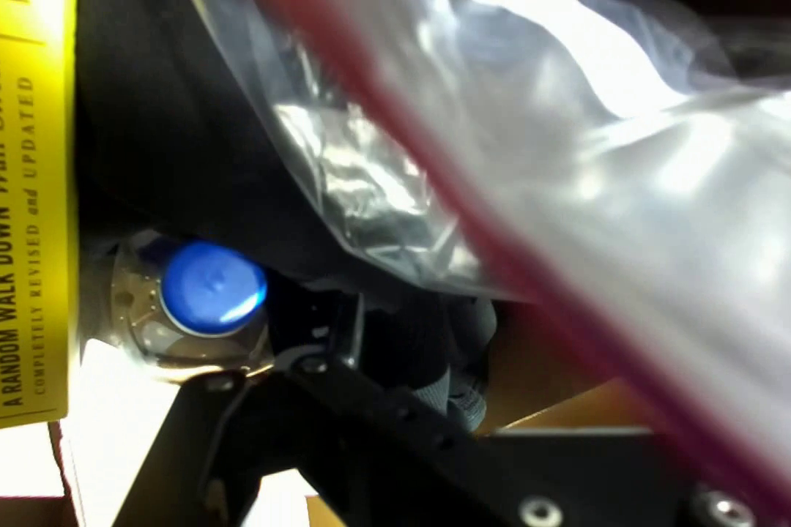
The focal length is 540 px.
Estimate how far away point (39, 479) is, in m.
0.290
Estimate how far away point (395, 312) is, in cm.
18.8
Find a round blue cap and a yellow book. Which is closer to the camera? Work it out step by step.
Round blue cap: at (214, 288), depth ≈ 16.6 cm
Yellow book: at (6, 37), depth ≈ 13.4 cm
Comparison: 13.4 < 16.6
Answer: yellow book
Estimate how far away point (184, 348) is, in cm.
19.4
